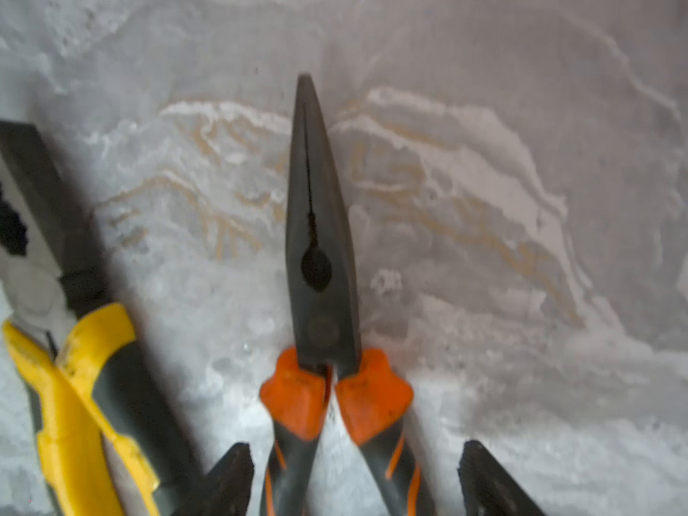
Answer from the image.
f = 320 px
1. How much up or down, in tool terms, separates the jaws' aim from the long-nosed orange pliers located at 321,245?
A correction of 6.0cm up.
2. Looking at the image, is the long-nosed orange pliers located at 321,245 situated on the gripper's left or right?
Left for the long-nosed orange pliers located at 321,245.
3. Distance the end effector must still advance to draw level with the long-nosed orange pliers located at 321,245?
Something like 1.0cm.
